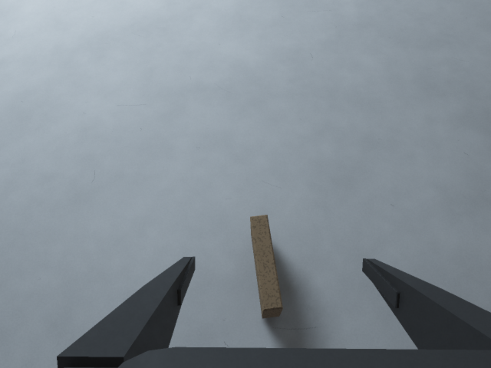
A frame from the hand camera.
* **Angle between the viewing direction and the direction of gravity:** 30 deg
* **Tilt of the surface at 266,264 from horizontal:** 0 deg
